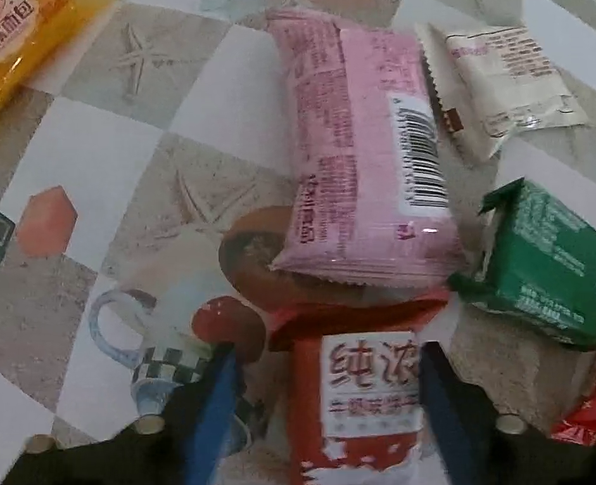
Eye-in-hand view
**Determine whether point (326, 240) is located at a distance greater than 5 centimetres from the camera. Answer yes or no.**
Yes

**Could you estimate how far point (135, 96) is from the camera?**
14.8 centimetres from the camera.

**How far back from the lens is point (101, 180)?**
The depth is 14.0 centimetres.

